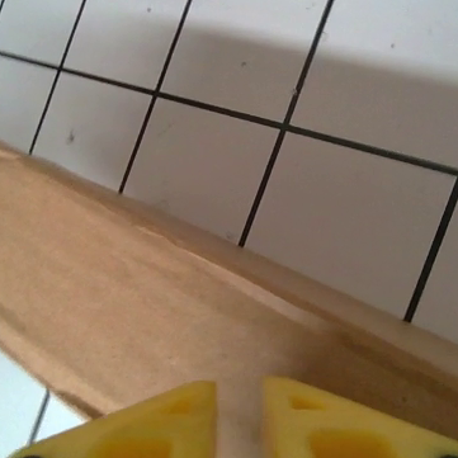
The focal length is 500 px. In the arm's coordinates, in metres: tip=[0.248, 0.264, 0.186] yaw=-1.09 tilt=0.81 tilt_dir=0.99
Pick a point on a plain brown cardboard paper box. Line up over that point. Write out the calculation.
Plain brown cardboard paper box: at (121, 303)
Going straight down, the gripper lands at: (402, 359)
Gap right in the picture ~ -0.038 m
Gap up in the picture ~ 0.021 m
Picture right, in the arm's axes = (cos(yaw), sin(yaw)) = (cos(-1.09), sin(-1.09)) = (0.462, -0.887)
Picture up, in the arm's axes = (-sin(yaw), cos(yaw)) = (0.887, 0.462)
Move = gap right * picture right + gap up * picture up = -0.038 * (0.462, -0.887) + 0.021 * (0.887, 0.462) = (0.001, 0.043) m
Goal = tip + move = (0.248, 0.264) + (0.001, 0.043) = (0.249, 0.307) m
Length of the move = sqrt(0.001**2 + 0.043**2) = 0.043 m
Lined up before the move (within 0.02 m)? 0.043 >= 0.02, so no
